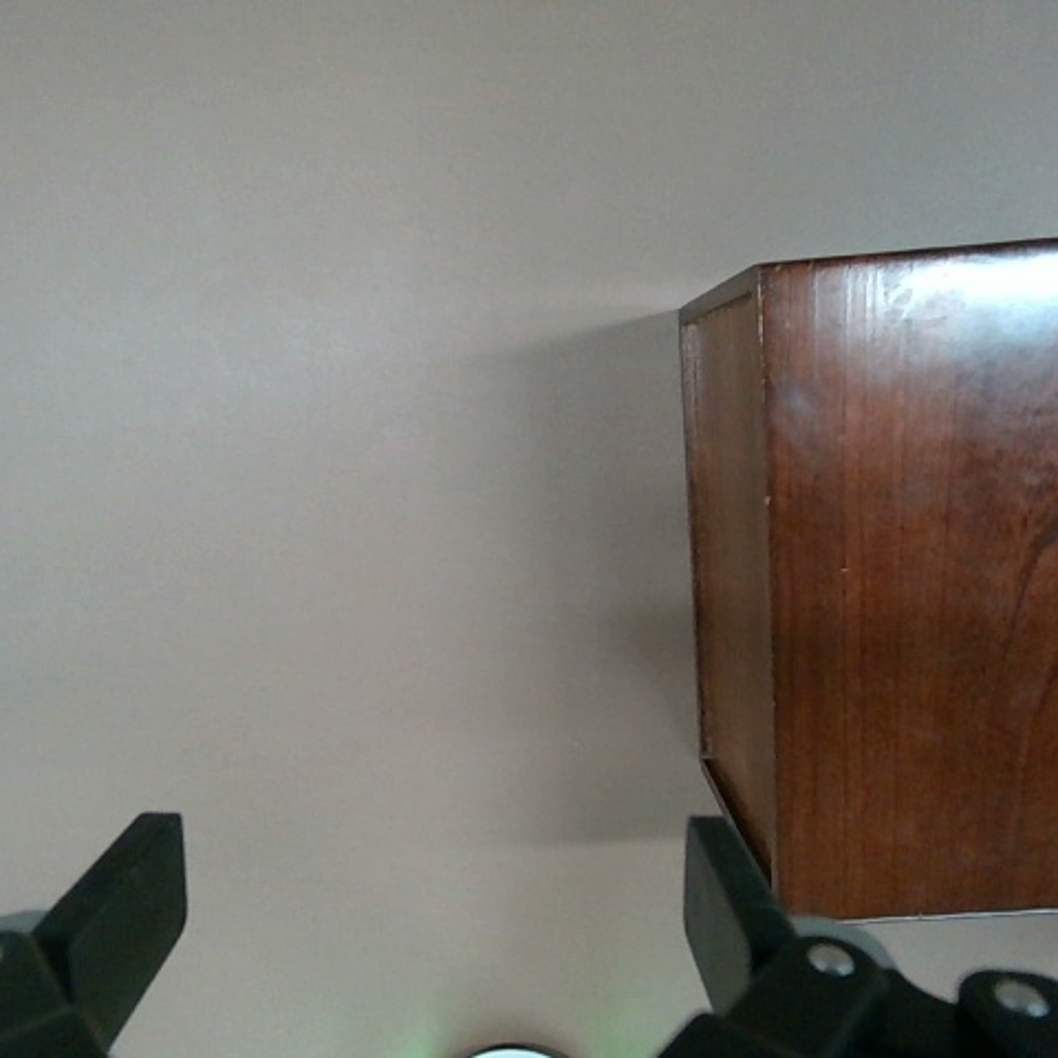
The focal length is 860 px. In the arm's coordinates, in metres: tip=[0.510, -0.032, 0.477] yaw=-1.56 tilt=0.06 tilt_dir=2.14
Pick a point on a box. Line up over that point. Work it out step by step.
Box: pixel (966, 574)
Where the gripper would land: (505, 545)
Gap right in the image ≈ 0.234 m
Gap up in the image ≈ 0.010 m, after correcting for the viewing angle (in raw pixels, the point is below the landing spot)
Image right, in the arm's axes = (cos(yaw), sin(yaw)) = (cos(-1.56), sin(-1.56)) = (0.011, -1.000)
Image up, in the arm's axes = (-sin(yaw), cos(yaw)) = (1.000, 0.011)
Move = gap right × image right + gap up × image up = 0.234 × (0.011, -1.000) + 0.010 × (1.000, 0.011) = (0.013, -0.234) m
Goal = tip + move = (0.510, -0.032) + (0.013, -0.234) = (0.523, -0.266) m
Length of the move = √(0.013² + (-0.234)²) = 0.234 m
Lined up to begin with (within 0.02 m)? 0.234 ≥ 0.02, so no
